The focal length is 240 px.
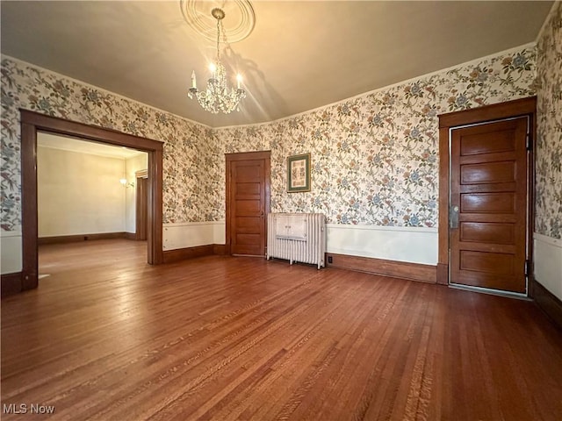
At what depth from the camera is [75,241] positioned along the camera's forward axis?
273 inches

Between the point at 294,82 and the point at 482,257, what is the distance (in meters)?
3.26

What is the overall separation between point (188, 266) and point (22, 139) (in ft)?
8.77

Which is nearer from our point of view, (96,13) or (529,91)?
(96,13)

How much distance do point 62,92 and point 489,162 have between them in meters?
5.44

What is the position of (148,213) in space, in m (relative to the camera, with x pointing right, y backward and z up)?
(-2.36, -4.25, -0.05)

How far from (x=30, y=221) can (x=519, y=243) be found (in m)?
5.79

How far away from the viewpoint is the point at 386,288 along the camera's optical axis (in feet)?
9.66

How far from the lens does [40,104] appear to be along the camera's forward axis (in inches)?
118

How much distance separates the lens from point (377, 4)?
6.66 ft

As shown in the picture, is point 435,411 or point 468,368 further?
point 468,368

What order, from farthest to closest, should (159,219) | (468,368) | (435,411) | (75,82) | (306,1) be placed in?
(159,219), (75,82), (306,1), (468,368), (435,411)

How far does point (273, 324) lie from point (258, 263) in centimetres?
231

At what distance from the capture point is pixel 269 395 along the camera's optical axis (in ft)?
4.08

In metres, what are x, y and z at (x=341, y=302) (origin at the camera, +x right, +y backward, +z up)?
(0.63, -2.49, -0.96)

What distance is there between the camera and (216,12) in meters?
2.11

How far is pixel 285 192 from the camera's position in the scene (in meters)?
4.59

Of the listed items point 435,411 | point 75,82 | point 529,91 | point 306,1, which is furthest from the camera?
point 75,82

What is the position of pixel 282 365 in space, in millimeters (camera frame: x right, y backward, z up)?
(8, -1482, -967)

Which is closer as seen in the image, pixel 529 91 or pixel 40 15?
pixel 40 15

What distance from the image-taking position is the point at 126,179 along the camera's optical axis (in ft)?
26.1

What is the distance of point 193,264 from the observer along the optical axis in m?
4.21

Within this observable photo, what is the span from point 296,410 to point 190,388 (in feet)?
1.91
